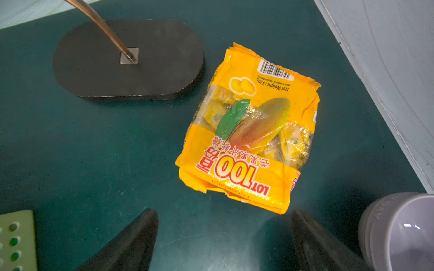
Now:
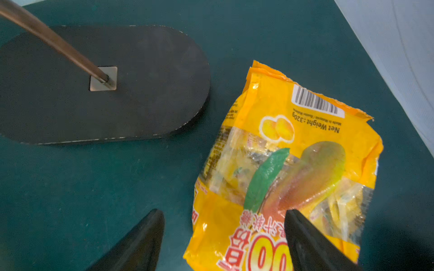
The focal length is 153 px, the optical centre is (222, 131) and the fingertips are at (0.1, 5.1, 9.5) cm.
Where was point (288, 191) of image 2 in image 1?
[248, 130]
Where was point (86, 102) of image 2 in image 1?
[117, 71]
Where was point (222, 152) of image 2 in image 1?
[204, 100]
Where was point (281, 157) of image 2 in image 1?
[243, 104]
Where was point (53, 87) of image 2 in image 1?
[97, 61]
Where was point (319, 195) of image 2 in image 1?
[271, 133]
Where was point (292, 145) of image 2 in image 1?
[252, 98]
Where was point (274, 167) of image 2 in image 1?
[239, 112]
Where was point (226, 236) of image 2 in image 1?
[202, 149]
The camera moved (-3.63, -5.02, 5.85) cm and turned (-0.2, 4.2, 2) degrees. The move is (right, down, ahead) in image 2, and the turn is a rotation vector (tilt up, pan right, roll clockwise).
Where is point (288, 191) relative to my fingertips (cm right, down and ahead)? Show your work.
Same point in image 1: (248, 130)
Lens distortion: small
Without the rotation = (248, 130) rotated by (0.2, -4.2, -2) degrees = (237, 129)
Shift in y = 129 - 191 = -62 px
Pixels from centre = 129 - 131 = -2 px
Depth = (focal length * move down - pixels from centre * move ahead) / shift = (153 * (-5.02) - (-2) * 5.85) / (-62) = (-768.06 - (-11.7)) / (-62) = -756.36 / (-62) = 12.2 cm
Right of the camera ~ 5.3 cm
Down from the camera ~ 4.5 cm
From the fingertips = (right, down, depth) - fingertips = (5.3, 4.5, 12.2) - (0.1, 5.1, 9.5) = (5.2, -0.6, 2.7) cm
Between the fingers? no
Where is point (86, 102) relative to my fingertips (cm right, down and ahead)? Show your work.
Same point in image 1: (117, 71)
Lens distortion: small, but non-square pixels can throw off triangulation
Depth by eye ~ 15.2 cm
Right of the camera ~ -13.6 cm
Down from the camera ~ -2.7 cm
From the fingertips = (right, down, depth) - fingertips = (-13.6, -2.7, 15.2) - (0.1, 5.1, 9.5) = (-13.7, -7.8, 5.7) cm
Between the fingers? no
